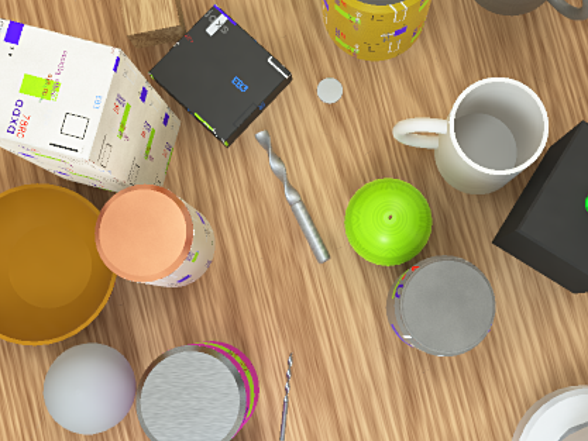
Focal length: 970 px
what depth is the box at (220, 75) at -> ~761 millimetres
Tell me the distance between the camera and the point at (423, 331). -> ~612 millimetres
Estimate the distance from the camera to the can at (154, 237). -> ~654 millimetres
In this photo, does the point at (559, 393) lie less than 300 millimetres from the point the shot was taken from? -> No
what is the distance from camera to the point at (412, 437) minus the distance to the point at (229, 421) -> ~101 millimetres
